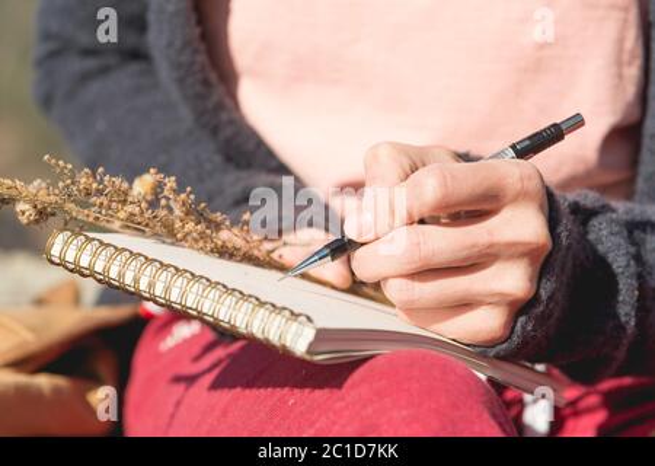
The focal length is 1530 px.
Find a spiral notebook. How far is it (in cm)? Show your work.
Position in the image: (264, 305)
Edge pixels: (50, 243), (561, 388)
Size in pixels = √((561 - 50)² + (388 - 243)²) = 531 px
Real size ≈ 19.6 cm
Distance = focal length · real size / size in pixels = 1530 · 19.6 / 531 = 56.5 cm
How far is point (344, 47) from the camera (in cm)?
72.5
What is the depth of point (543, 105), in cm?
71.0
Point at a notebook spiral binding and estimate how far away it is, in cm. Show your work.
Position in the image: (179, 291)
Edge pixels: (48, 242), (313, 332)
Size in pixels = √((313 - 48)² + (332 - 242)²) = 280 px
Real size ≈ 10.2 cm
Distance = focal length · real size / size in pixels = 1530 · 10.2 / 280 = 55.7 cm
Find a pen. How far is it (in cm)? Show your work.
Position in the image: (507, 152)
Edge pixels: (288, 274), (582, 117)
Size in pixels = √((582 - 288)² + (274 - 117)²) = 333 px
Real size ≈ 13.2 cm
Distance = focal length · real size / size in pixels = 1530 · 13.2 / 333 = 60.6 cm
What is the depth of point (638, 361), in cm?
68.2
